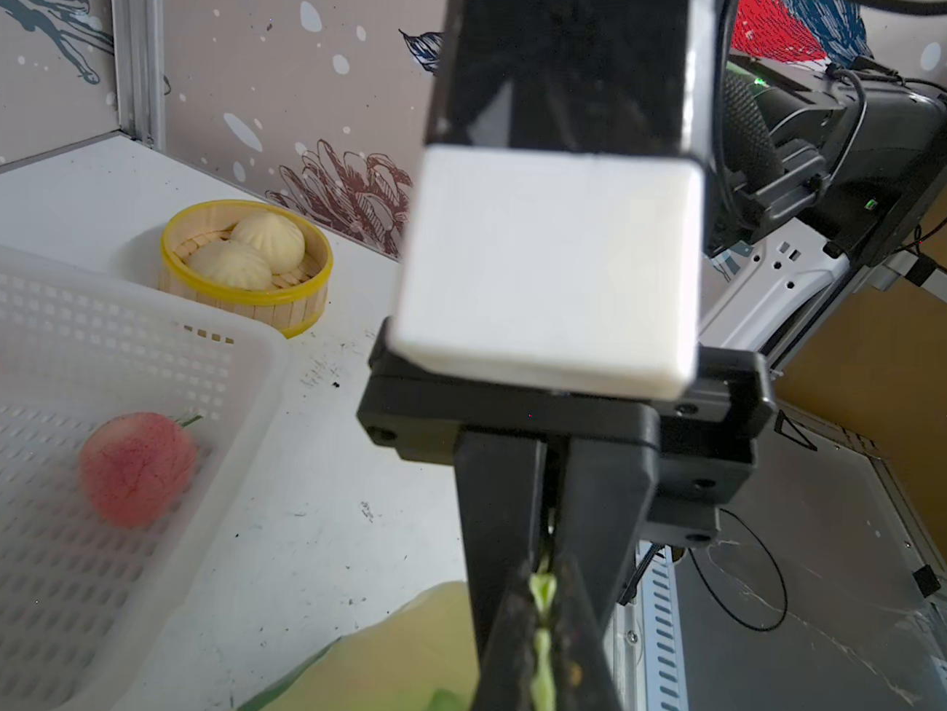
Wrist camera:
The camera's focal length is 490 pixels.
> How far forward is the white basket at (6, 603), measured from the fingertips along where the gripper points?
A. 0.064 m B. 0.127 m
B.
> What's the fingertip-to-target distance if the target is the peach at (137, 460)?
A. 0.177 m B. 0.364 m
B.
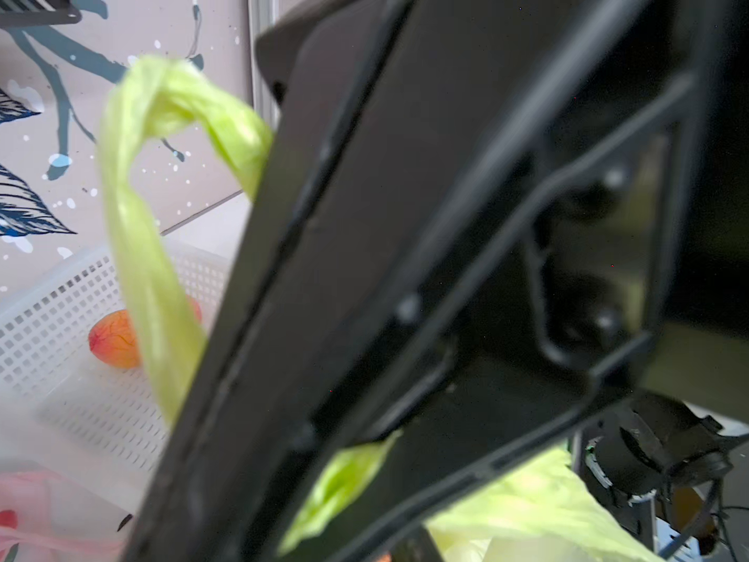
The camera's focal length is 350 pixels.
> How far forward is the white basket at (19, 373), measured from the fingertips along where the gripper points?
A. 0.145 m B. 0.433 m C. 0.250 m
C.
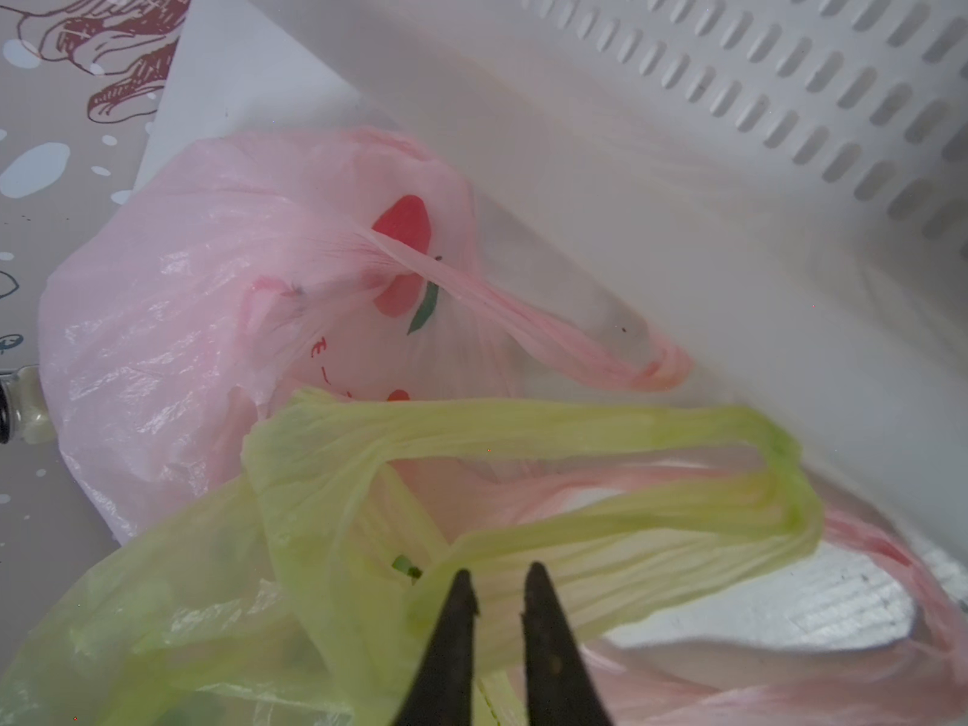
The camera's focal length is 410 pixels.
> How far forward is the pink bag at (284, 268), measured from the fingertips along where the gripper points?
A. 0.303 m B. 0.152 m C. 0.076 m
B.
